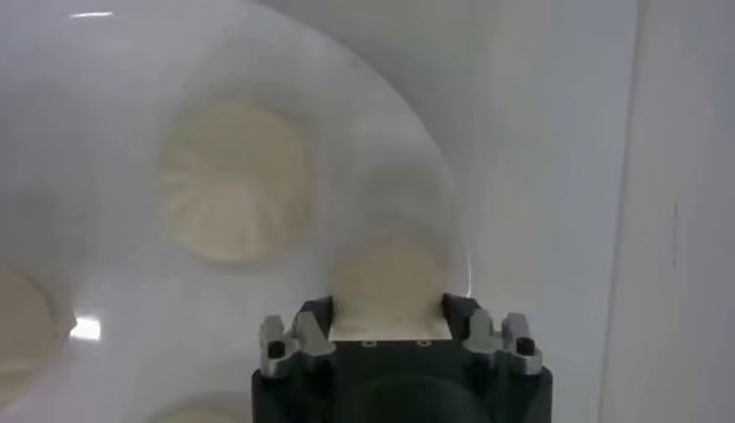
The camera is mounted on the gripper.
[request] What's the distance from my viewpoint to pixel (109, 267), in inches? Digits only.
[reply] 7.3
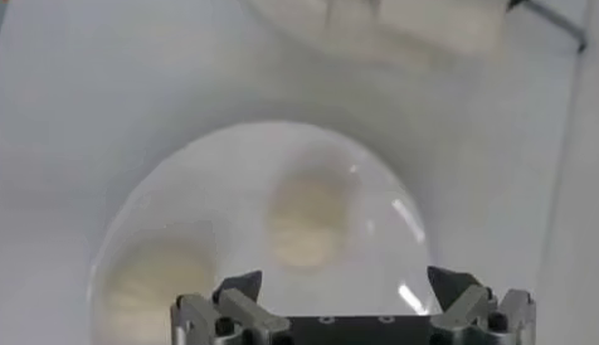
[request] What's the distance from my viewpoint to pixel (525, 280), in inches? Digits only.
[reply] 18.7
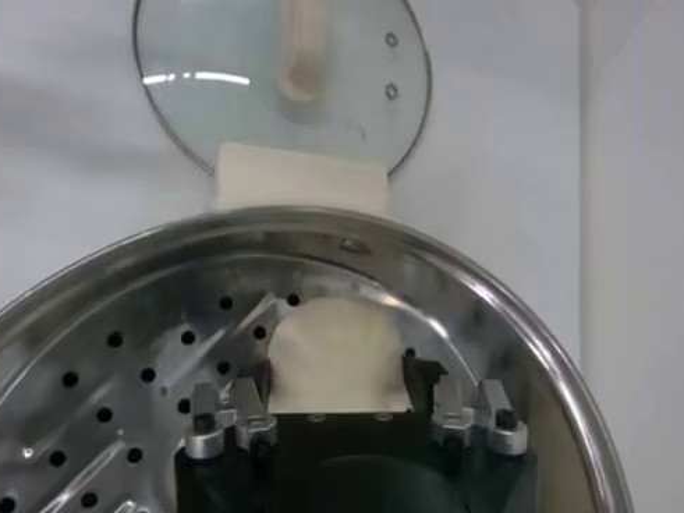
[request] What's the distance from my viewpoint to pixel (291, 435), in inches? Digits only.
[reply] 6.0
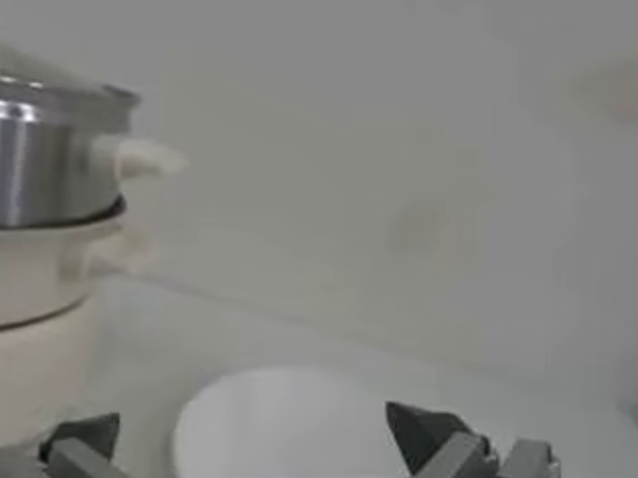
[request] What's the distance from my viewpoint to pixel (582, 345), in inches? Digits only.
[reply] 29.4
